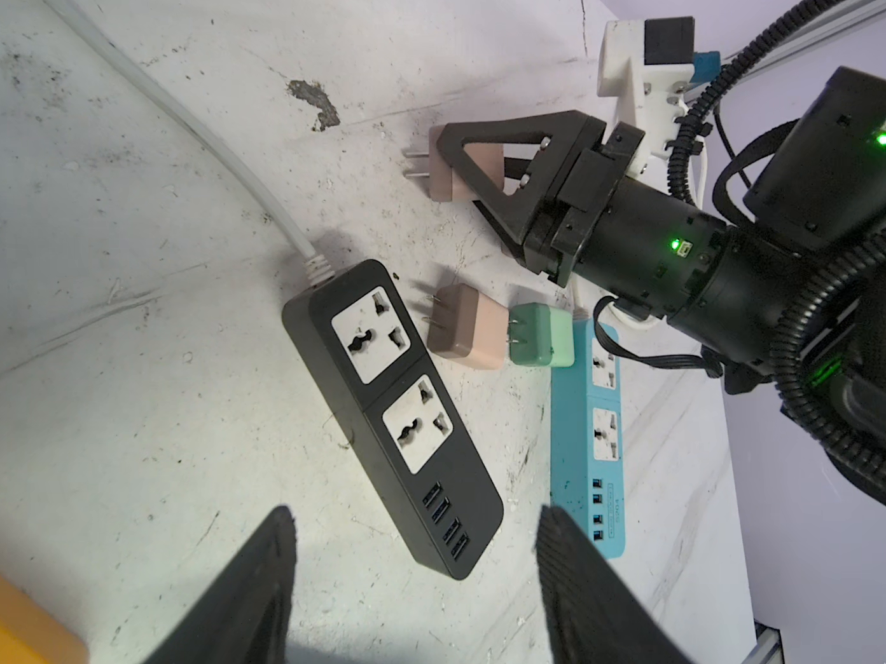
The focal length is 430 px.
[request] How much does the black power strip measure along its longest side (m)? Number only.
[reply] 0.158
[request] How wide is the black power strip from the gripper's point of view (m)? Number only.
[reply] 0.056
